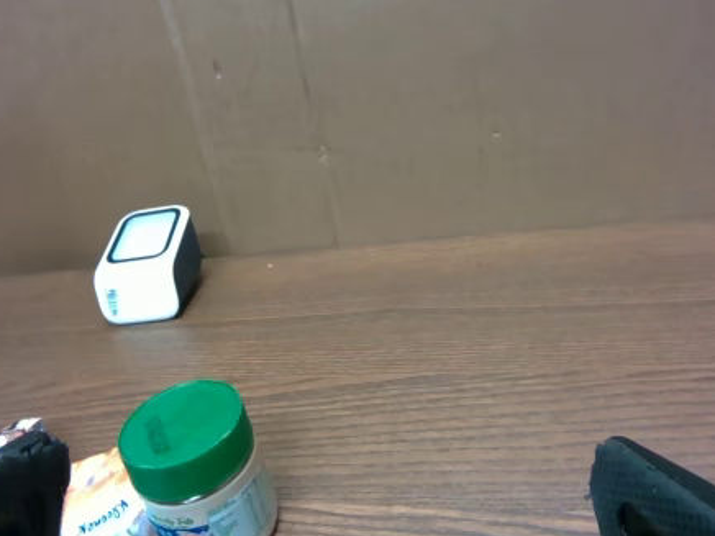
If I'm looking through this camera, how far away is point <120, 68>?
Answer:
23.9 inches
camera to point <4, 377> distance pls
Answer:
19.9 inches
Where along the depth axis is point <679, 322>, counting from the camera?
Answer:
16.2 inches
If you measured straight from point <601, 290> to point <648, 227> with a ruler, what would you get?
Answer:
5.8 inches
